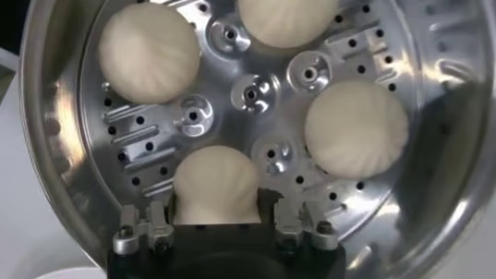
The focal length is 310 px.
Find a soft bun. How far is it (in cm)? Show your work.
Location: (216, 186)
Opposite edges: (174, 184), (258, 184)
Apparent size = 258 - 174 = 84 px
Physical size ≈ 6.4 cm
Distance from the camera = focal length × physical size / apparent size = 310 × 6.4 / 84 = 23.6 cm
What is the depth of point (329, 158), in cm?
22.1
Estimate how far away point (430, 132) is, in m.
0.228
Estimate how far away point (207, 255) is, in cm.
14.6
